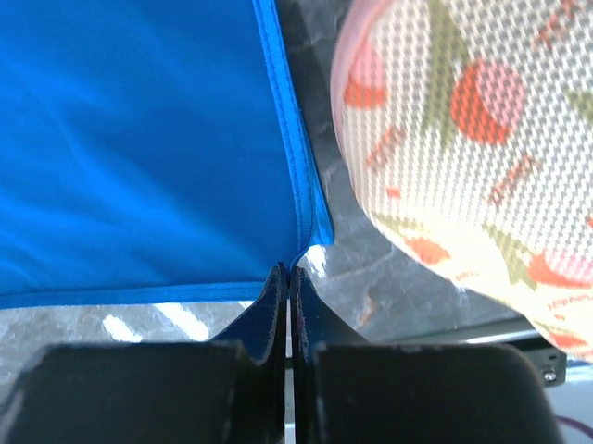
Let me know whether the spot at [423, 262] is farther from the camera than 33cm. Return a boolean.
false

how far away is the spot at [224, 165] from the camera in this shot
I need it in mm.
178mm

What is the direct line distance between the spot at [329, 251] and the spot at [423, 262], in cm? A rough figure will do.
7cm

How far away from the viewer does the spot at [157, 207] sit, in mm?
199mm

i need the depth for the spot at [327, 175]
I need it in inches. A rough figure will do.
7in

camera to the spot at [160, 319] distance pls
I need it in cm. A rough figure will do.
29cm

